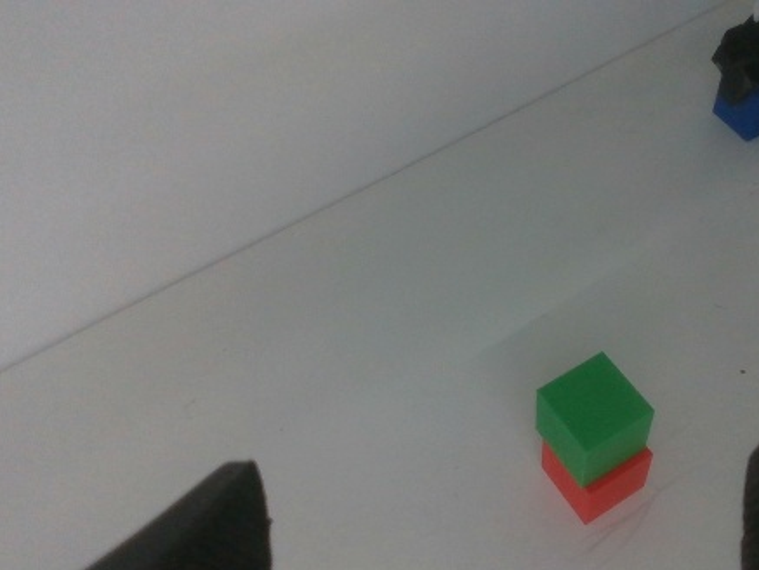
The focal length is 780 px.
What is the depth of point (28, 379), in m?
0.64
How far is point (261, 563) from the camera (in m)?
0.12
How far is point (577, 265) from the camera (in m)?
0.66
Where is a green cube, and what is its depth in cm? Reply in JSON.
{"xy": [593, 409], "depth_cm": 45.0}
